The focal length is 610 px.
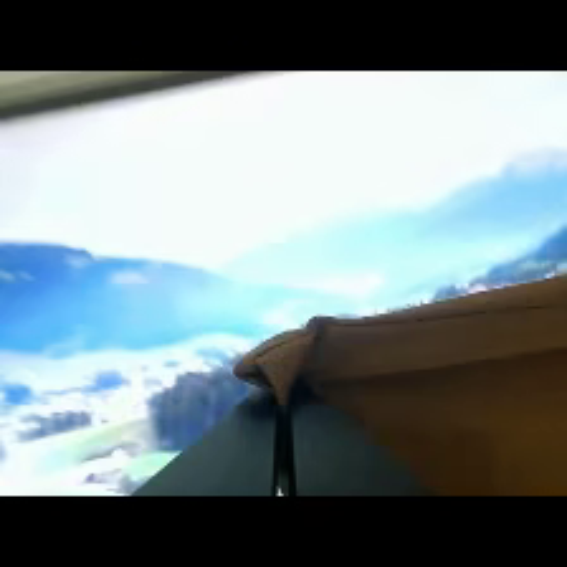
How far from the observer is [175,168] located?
30.43 inches

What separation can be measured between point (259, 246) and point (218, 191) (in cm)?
10.8

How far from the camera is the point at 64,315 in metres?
0.67

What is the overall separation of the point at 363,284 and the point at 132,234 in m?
0.28

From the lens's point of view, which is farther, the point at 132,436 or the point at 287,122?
the point at 287,122

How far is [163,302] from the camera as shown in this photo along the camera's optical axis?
0.65 metres

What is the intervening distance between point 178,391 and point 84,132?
1.439 feet

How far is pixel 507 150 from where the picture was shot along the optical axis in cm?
69.1

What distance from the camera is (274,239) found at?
675 millimetres

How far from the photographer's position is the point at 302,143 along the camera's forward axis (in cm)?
76.4

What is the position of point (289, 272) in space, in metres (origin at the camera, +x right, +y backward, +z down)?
(0.027, -0.644, -0.023)

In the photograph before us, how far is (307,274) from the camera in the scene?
2.091ft

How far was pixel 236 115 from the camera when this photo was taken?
81.6 centimetres

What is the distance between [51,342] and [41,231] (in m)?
0.17

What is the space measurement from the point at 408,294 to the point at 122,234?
13.29 inches

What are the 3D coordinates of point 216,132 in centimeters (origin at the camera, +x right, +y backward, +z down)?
(-6.4, -80.1, -21.2)

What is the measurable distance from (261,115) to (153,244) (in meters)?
0.24

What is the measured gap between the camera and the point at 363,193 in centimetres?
69.7

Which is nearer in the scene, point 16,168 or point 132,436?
point 132,436

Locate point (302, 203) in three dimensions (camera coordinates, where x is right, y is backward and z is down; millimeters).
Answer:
(44, -701, -104)
